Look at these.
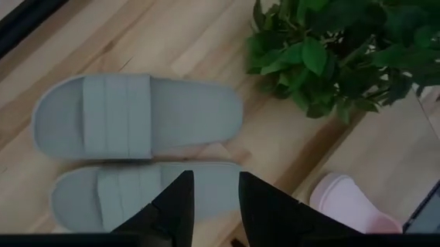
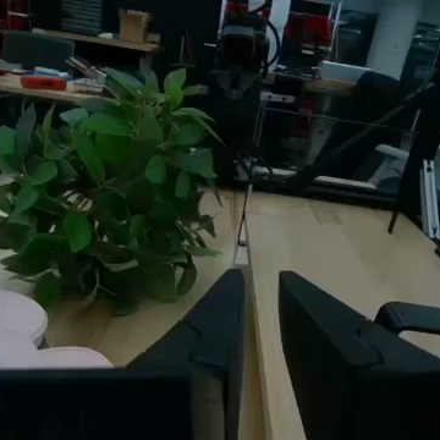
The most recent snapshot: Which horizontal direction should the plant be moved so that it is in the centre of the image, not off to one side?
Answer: right
